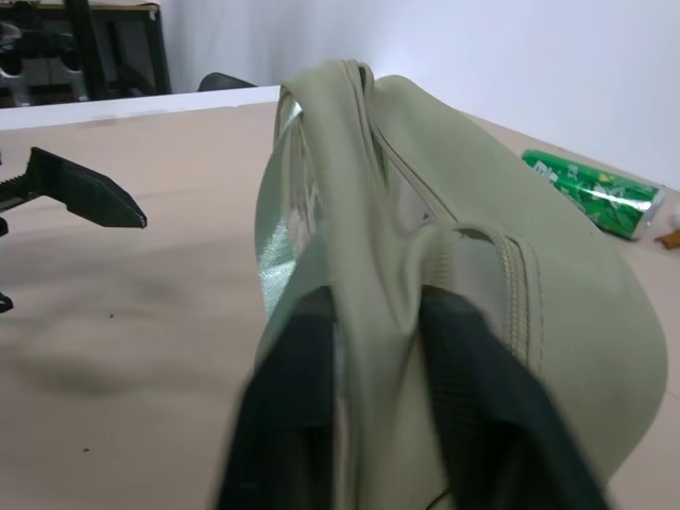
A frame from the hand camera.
**Tell me the distance from the viewpoint to pixel column 141, row 380. I need it in millimetres.**
238 mm

**Tell me the distance from the viewpoint to pixel column 407, row 301. I need it in millimetres.**
90 mm

**Tell me the distance from the viewpoint to pixel column 373, row 462. I need it in millimetres.**
82 mm

**Tell me the distance from the viewpoint to pixel column 26, row 293. I need it in millimetres.**
289 mm

**Tell me the distance from the viewpoint to pixel column 104, row 255. I need it in millimetres.**
330 mm

**Tell me the distance from the viewpoint to pixel column 99, row 300. I need it in millimetres.**
289 mm

